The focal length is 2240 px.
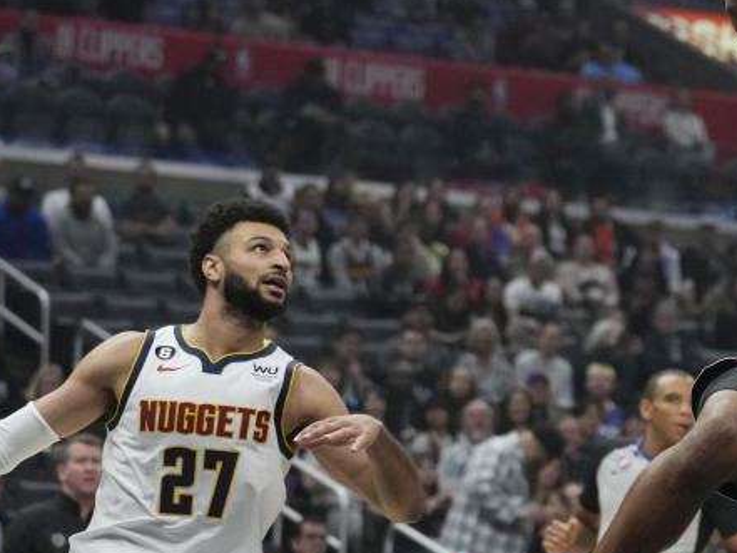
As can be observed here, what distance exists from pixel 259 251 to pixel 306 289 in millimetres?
10546

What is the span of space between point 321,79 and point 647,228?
10.6ft

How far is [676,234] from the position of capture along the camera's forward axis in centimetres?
2076

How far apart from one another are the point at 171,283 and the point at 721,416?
444 inches

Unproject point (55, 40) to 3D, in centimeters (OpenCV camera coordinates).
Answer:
(-281, -213, 2038)

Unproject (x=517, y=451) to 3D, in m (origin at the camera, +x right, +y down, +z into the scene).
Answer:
(0.89, 1.05, 13.37)

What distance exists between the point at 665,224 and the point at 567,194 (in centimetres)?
107

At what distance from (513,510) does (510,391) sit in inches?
93.1

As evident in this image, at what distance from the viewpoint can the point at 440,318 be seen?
1654 cm

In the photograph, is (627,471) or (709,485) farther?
(627,471)

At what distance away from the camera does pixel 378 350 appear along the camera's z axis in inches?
632

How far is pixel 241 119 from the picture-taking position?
760 inches

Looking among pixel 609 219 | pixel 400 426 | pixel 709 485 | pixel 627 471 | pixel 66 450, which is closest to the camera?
pixel 709 485

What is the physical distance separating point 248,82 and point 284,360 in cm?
1452

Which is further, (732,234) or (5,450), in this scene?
(732,234)

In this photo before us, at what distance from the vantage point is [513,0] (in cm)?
2576

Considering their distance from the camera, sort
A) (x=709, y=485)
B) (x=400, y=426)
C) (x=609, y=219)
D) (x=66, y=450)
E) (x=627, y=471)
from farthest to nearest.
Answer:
(x=609, y=219)
(x=400, y=426)
(x=66, y=450)
(x=627, y=471)
(x=709, y=485)

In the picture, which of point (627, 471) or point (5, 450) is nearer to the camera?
point (5, 450)

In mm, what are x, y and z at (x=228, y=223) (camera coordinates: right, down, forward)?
(-400, -153, 6430)

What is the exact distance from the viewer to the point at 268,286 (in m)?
6.31

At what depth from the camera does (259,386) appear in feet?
20.4

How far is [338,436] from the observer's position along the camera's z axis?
230 inches

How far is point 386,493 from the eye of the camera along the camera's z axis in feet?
20.5
